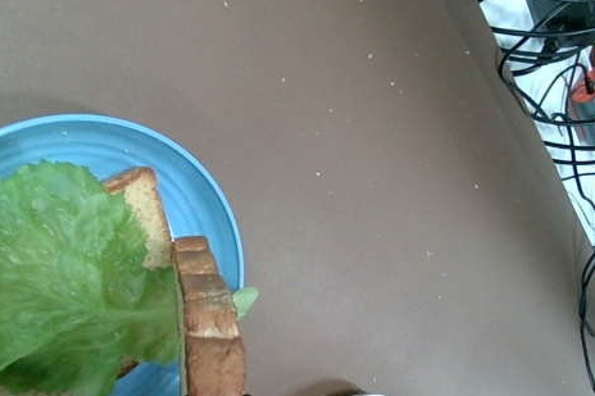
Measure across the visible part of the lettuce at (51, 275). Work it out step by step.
Real size ≈ 11.8 cm
Opposite edges: (36, 390), (67, 163)
Size in the image = √((67 - 36)² + (390 - 163)²) = 229 px
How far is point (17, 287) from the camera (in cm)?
22.2
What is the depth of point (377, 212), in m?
0.435
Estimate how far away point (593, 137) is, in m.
0.661
